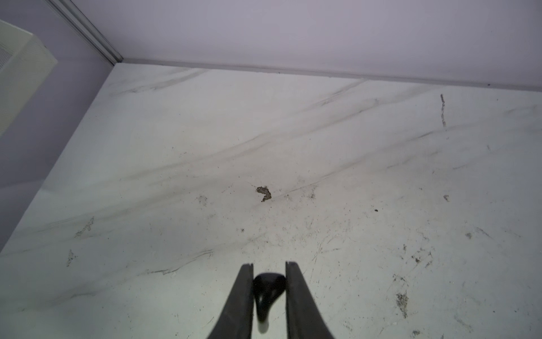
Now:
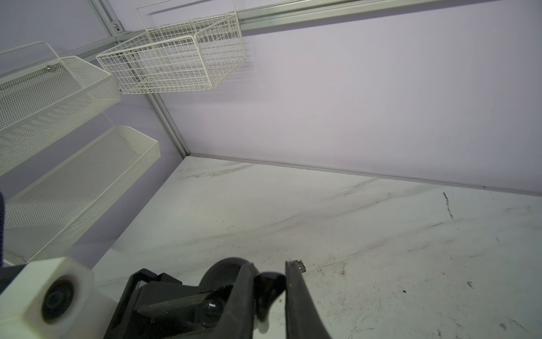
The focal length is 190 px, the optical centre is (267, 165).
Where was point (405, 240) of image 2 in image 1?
[386, 155]
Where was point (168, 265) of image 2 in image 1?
[112, 202]
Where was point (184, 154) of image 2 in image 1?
[113, 60]
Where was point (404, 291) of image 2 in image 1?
[376, 210]
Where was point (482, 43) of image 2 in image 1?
out of view
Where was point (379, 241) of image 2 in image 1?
[356, 158]
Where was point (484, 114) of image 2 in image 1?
out of view
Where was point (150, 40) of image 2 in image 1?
out of view
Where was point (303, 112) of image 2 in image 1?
out of view
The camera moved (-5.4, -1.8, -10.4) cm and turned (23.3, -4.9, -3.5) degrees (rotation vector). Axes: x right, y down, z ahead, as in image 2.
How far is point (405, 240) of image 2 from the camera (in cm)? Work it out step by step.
Same point in image 1: (386, 155)
Lens distortion: small
With the camera's turn undone = (386, 155) rotated by (-23.3, 4.9, 3.5) degrees = (418, 246)
Parallax in x = 418 - 405 = 13 px
Pixels from centre = 418 - 267 = 151 px
Depth = (focal length * move right - pixels from centre * move ahead) / parallax = (190 * (-5.4) - 151 * (-10.4)) / 13 = (-1026 - (-1570.4)) / 13 = 544.4 / 13 = 41.9 cm
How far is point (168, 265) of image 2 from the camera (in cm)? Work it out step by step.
Same point in image 1: (112, 202)
Lens distortion: small, but non-square pixels can throw off triangulation
Depth ~ 47.2 cm
